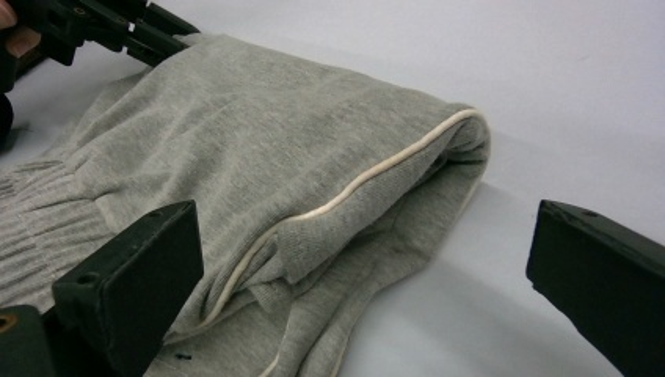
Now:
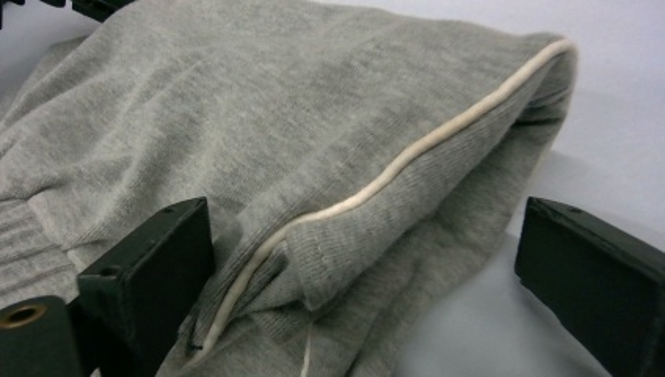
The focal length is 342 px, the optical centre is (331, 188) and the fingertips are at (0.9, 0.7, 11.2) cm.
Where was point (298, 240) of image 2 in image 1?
[284, 233]
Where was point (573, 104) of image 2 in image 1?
[495, 150]
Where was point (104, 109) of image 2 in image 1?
[150, 136]
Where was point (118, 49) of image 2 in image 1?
[162, 90]
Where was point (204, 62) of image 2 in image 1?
[229, 107]
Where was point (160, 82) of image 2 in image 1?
[194, 118]
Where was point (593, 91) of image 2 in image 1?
[522, 141]
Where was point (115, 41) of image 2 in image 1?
[160, 84]
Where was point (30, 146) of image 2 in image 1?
[99, 162]
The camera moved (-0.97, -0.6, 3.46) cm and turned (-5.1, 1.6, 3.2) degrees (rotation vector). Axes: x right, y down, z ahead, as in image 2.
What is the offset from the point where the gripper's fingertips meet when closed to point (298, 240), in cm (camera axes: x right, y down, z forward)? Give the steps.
In image 1: (284, 233)
Lens distortion: small
Without the rotation = (284, 233) rotated by (5.1, -1.6, -3.2) degrees = (276, 205)
Parallax in y = 205 - 240 = -35 px
Pixels from centre = 205 - 188 = 17 px
Depth = (focal length × move down - pixels from centre × move ahead) / parallax = (342 × (-0.6) - 17 × 3.46) / (-35) = (-205.2 - 58.82) / (-35) = -264.02 / (-35) = 7.5 cm
Right of the camera = (x - centre x) × depth / focal length = (298 - 331) × 7.5 / 342 = -0.7 cm
Down from the camera = (y - centre y) × depth / focal length = (240 - 188) × 7.5 / 342 = 1.1 cm
Offset = (right, down, depth) - fingertips = (-0.7, 1.1, 7.5) - (0.9, 0.7, 11.2) = (-1.6, 0.4, -3.7) cm
Between the fingers? maybe
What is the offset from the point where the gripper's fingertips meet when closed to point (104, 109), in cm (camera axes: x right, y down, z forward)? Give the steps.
In image 1: (150, 136)
Lens distortion: small
Without the rotation = (150, 136) rotated by (5.1, -1.6, -3.2) degrees = (131, 114)
Parallax in x = 131 - 104 = 27 px
Pixels from centre = 131 - 331 = -200 px
Depth = (focal length × move right - pixels from centre × move ahead) / parallax = (342 × (-0.97) - (-200) × 3.46) / 27 = (-331.74 - (-692)) / 27 = 360.26 / 27 = 13.3 cm
Right of the camera = (x - centre x) × depth / focal length = (104 - 331) × 13.3 / 342 = -8.8 cm
Down from the camera = (y - centre y) × depth / focal length = (109 - 188) × 13.3 / 342 = -3.1 cm
Offset = (right, down, depth) - fingertips = (-8.8, -3.1, 13.3) - (0.9, 0.7, 11.2) = (-9.7, -3.8, 2.1) cm
Between the fingers? no
